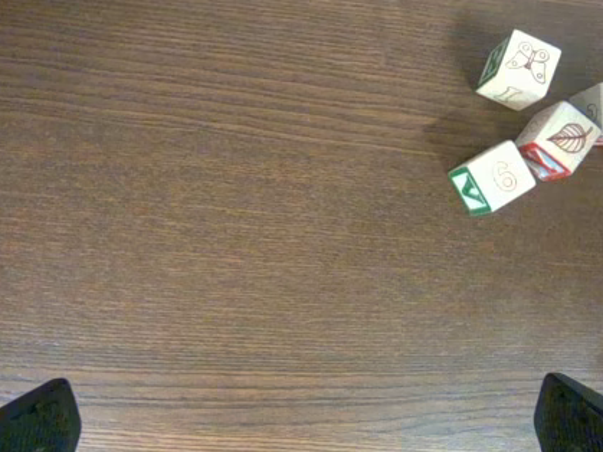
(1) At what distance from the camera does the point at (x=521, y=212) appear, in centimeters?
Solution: I'd say 28.7 centimeters.
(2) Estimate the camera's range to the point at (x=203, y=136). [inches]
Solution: 10.9 inches, roughly.
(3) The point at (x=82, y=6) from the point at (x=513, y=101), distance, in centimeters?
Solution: I get 26.1 centimeters.
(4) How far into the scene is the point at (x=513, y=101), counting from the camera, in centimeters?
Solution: 27.9 centimeters from the camera.
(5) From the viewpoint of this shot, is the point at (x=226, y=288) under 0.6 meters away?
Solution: yep
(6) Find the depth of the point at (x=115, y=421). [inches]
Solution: Its depth is about 10.4 inches.
